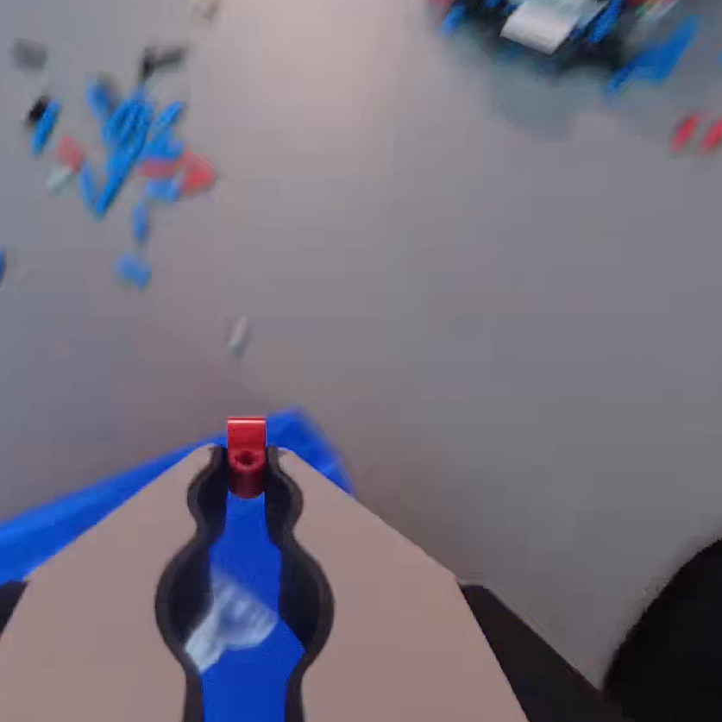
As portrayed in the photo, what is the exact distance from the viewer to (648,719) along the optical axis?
0.852 feet

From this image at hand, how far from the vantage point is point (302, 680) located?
0.074m

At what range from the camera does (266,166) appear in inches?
13.81

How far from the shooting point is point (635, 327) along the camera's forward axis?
1.097 ft

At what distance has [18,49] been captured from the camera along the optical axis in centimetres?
36.4

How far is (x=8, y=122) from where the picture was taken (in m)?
0.349
